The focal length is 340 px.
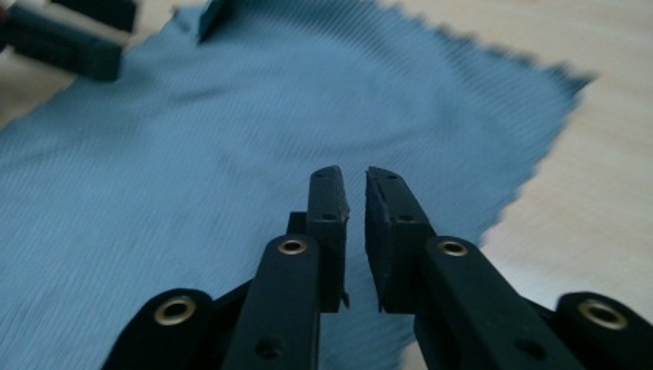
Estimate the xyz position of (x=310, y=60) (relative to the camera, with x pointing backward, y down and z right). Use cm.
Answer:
(-19.1, -7.0, -0.9)

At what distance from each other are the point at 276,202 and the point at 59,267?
0.09m

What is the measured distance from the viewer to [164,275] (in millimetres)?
130

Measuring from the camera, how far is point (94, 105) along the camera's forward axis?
18.9cm

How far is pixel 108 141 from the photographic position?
0.567 feet

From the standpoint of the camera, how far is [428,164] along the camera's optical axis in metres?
0.14

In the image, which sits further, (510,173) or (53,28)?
(53,28)

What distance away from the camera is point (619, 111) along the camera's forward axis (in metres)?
0.15

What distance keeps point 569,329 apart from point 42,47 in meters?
0.23

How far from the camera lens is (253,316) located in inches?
2.10

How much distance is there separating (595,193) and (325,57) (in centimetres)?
14.4

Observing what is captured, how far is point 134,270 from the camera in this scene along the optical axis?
132 mm

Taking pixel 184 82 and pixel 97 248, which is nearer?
pixel 97 248

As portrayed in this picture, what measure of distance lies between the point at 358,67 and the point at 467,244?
0.14 meters

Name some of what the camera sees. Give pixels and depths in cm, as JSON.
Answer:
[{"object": "cloth", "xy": [233, 130], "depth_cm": 16.8}]

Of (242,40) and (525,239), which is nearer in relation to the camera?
(525,239)

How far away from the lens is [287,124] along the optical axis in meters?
0.17

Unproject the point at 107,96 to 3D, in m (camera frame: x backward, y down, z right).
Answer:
(-0.192, -0.051, -0.127)
